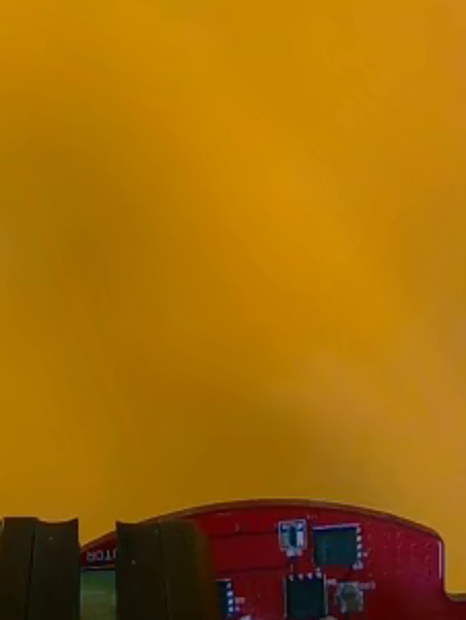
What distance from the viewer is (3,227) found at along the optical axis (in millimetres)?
168

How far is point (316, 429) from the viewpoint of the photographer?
0.201 meters

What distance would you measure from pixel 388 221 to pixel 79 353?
0.074m

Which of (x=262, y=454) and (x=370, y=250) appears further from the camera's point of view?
(x=262, y=454)

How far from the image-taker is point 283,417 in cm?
19.8

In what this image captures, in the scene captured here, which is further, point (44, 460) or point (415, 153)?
point (44, 460)

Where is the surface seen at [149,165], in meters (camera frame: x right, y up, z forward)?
(-0.017, 0.030, 0.165)

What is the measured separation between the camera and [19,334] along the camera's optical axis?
18.1 centimetres

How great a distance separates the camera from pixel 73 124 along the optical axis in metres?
0.159

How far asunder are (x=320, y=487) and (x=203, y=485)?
28 mm

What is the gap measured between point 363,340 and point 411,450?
3.2 centimetres

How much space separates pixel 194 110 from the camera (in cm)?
16.0

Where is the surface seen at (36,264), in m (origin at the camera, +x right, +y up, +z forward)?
(-0.042, 0.010, 0.173)

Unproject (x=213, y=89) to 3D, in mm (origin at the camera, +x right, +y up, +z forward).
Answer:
(-4, 44, 159)

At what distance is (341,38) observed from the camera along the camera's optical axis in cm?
15.6

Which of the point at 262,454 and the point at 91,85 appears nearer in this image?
the point at 91,85

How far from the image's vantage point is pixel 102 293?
178mm

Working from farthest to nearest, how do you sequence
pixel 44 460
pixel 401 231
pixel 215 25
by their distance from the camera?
pixel 44 460 > pixel 401 231 > pixel 215 25

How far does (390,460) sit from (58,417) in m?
0.079

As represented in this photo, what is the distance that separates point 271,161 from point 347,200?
0.018 metres

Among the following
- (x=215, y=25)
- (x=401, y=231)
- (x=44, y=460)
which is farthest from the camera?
(x=44, y=460)

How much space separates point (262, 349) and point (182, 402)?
0.075ft

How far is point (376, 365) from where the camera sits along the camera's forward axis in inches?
7.63
